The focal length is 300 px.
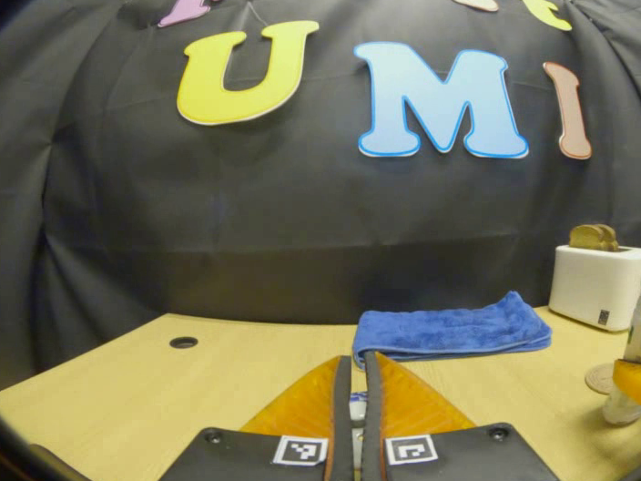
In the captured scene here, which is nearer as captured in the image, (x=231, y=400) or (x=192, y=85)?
(x=231, y=400)

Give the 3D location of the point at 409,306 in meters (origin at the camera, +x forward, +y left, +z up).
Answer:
(0.585, -0.186, -0.162)

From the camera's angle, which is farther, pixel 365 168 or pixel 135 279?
pixel 135 279

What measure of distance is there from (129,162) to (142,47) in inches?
17.28

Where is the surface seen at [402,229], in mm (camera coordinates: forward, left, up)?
(554, -161, 25)

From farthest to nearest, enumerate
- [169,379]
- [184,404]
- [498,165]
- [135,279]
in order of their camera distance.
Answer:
[135,279], [498,165], [169,379], [184,404]

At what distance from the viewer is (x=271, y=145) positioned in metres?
0.557

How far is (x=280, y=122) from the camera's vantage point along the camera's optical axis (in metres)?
0.552

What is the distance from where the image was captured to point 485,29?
49.4cm

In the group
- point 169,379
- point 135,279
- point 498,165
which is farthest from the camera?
point 135,279

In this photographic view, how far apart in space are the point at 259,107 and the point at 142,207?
36.1cm

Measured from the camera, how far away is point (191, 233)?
584 millimetres

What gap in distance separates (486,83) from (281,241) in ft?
2.057

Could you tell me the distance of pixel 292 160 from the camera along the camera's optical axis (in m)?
0.558

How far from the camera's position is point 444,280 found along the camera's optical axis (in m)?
0.566

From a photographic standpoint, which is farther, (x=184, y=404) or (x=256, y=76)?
(x=256, y=76)

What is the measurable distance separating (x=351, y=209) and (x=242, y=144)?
10.75 inches

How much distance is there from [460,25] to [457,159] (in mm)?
474

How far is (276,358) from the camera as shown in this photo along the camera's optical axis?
1.529 ft

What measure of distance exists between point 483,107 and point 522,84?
17.3cm

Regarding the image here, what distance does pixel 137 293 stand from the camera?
631 mm

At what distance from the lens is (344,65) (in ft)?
1.758

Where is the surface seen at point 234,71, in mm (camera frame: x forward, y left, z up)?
(548, 212, 439)
